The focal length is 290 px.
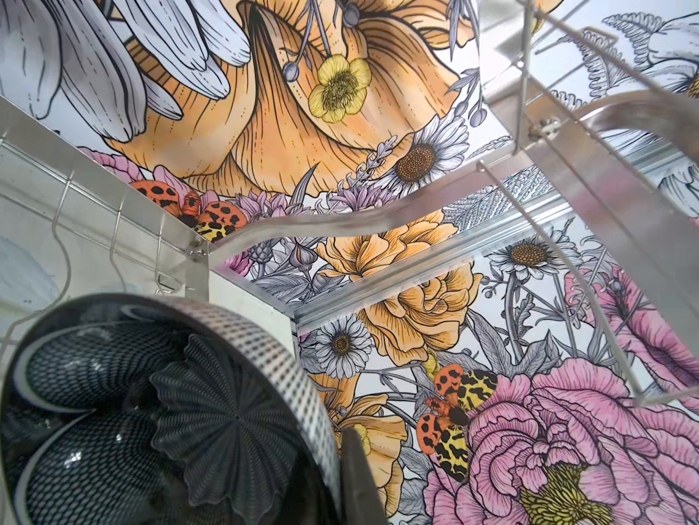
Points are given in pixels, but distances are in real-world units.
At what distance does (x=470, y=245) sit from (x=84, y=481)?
543mm

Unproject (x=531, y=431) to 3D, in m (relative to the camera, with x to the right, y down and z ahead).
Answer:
(0.253, 0.222, 0.417)

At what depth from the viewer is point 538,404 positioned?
42.7 centimetres

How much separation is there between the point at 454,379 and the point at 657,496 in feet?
0.788

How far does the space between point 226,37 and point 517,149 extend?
0.236 metres

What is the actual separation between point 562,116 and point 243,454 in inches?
9.39

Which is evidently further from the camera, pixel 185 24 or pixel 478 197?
pixel 478 197

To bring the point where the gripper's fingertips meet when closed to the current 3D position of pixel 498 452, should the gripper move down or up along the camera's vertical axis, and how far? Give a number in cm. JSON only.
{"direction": "down", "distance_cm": 19.8}

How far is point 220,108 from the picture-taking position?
0.280 metres

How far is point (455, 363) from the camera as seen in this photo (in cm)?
48.9

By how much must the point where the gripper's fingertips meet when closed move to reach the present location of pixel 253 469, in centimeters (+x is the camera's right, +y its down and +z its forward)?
(-3.0, 1.9, 1.6)

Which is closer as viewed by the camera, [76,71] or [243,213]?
[76,71]

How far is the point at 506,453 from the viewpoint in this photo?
41.5cm

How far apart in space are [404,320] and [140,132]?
465 mm

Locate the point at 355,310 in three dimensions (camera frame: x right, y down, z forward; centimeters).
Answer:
(1.0, 9.5, 59.7)

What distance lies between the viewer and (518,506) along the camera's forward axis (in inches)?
15.22

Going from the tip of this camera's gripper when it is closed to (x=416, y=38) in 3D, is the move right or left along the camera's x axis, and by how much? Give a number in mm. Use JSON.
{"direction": "right", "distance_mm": 67}

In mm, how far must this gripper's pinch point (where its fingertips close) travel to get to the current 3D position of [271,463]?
28

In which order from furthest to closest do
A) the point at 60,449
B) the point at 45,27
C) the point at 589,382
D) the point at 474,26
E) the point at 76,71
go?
1. the point at 589,382
2. the point at 474,26
3. the point at 76,71
4. the point at 45,27
5. the point at 60,449

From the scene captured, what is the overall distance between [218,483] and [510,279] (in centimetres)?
52.1

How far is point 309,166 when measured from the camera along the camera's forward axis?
35.7 centimetres

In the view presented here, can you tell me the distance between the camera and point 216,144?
0.999 feet

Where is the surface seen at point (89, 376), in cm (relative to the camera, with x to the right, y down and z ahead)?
(-9.2, 3.7, 9.5)

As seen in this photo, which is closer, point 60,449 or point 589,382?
point 60,449

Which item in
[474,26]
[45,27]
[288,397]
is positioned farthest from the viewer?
[474,26]

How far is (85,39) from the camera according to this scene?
0.217 meters

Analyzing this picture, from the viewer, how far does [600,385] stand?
41.3 cm
